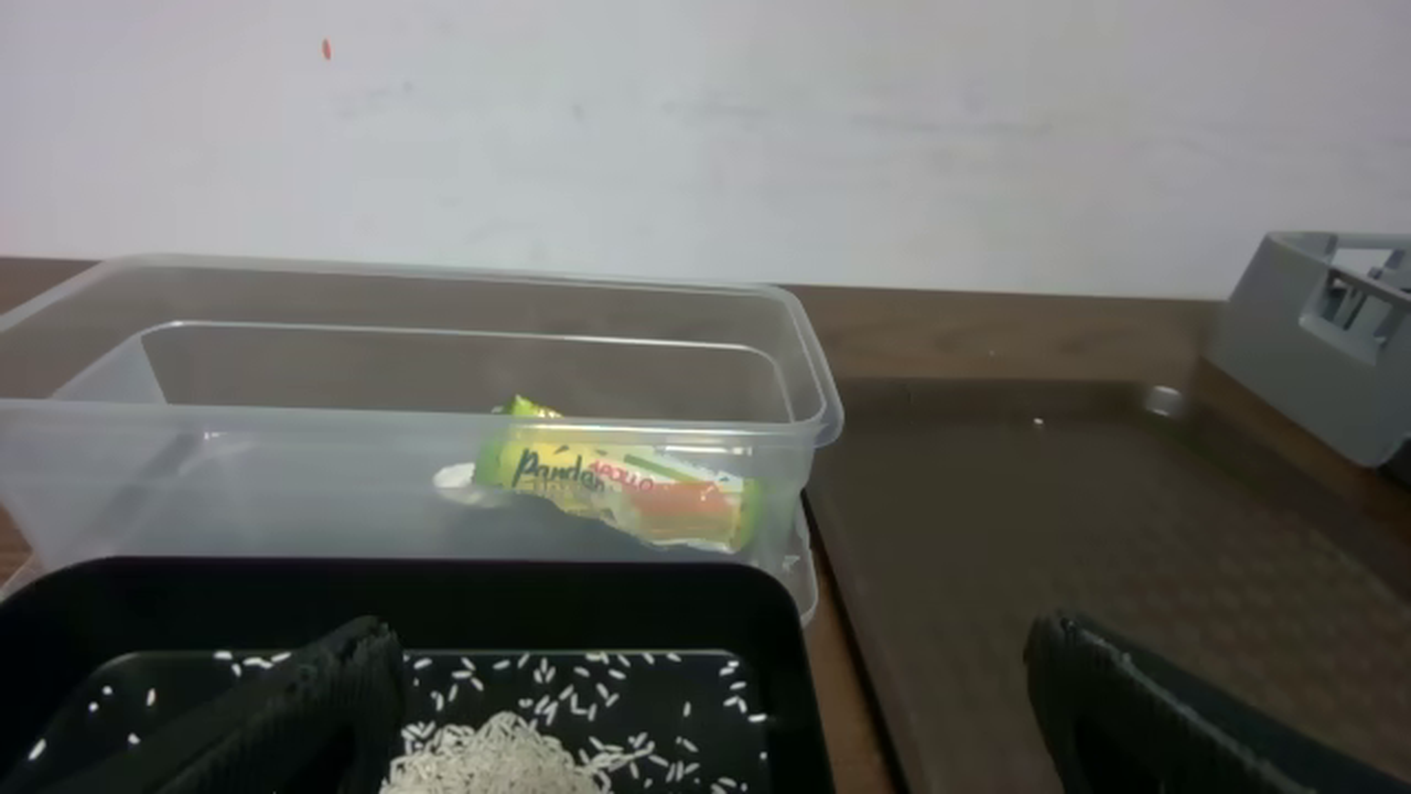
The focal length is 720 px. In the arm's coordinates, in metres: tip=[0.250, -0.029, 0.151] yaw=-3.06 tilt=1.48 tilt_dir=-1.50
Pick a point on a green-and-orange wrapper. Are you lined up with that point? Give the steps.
Green-and-orange wrapper: at (631, 486)
Where the gripper would land if it went straight down: below the picture
Gap right in the picture ≈ -0.019 m
Gap up in the picture ≈ 0.145 m
Picture right, in the arm's axes = (cos(yaw), sin(yaw)) = (cos(-3.06), sin(-3.06)) = (-0.997, -0.082)
Picture up, in the arm's axes = (-sin(yaw), cos(yaw)) = (0.082, -0.997)
Move = gap right · picture right + gap up · picture up = -0.019 · (-0.997, -0.082) + 0.145 · (0.082, -0.997) = (0.031, -0.143) m
Goal = tip + move = (0.250, -0.029) + (0.031, -0.143) = (0.281, -0.172) m
Length of the move = √(0.031² + (-0.143)²) = 0.146 m
Lined up (within 0.02 m)? 0.146 ≥ 0.02, so no
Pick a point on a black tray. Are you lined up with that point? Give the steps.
Black tray: at (442, 607)
Where the gripper would land if it went straight down: below the picture
Gap right in the picture ≈ -0.087 m
Gap up in the picture ≈ 0.126 m
Picture right, in the arm's axes = (cos(yaw), sin(yaw)) = (cos(-3.06), sin(-3.06)) = (-0.997, -0.082)
Picture up, in the arm's axes = (-sin(yaw), cos(yaw)) = (0.082, -0.997)
Move = gap right · picture right + gap up · picture up = -0.087 · (-0.997, -0.082) + 0.126 · (0.082, -0.997) = (0.097, -0.118) m
Goal = tip + move = (0.250, -0.029) + (0.097, -0.118) = (0.347, -0.147) m
Length of the move = √(0.097² + (-0.118)²) = 0.153 m
Lined up (within 0.02 m)? 0.153 ≥ 0.02, so no
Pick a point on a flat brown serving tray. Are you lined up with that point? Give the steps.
Flat brown serving tray: at (1039, 550)
Where the gripper would land if it went straight down: below the picture
Gap right in the picture ≈ 0.181 m
Gap up in the picture ≈ 0.199 m
Picture right, in the arm's axes = (cos(yaw), sin(yaw)) = (cos(-3.06), sin(-3.06)) = (-0.997, -0.082)
Picture up, in the arm's axes = (-sin(yaw), cos(yaw)) = (0.082, -0.997)
Move = gap right · picture right + gap up · picture up = 0.181 · (-0.997, -0.082) + 0.199 · (0.082, -0.997) = (-0.164, -0.213) m
Goal = tip + move = (0.250, -0.029) + (-0.164, -0.213) = (0.086, -0.242) m
Length of the move = √((-0.164)² + (-0.213)²) = 0.269 m
Lined up (within 0.02 m)? 0.269 ≥ 0.02, so no
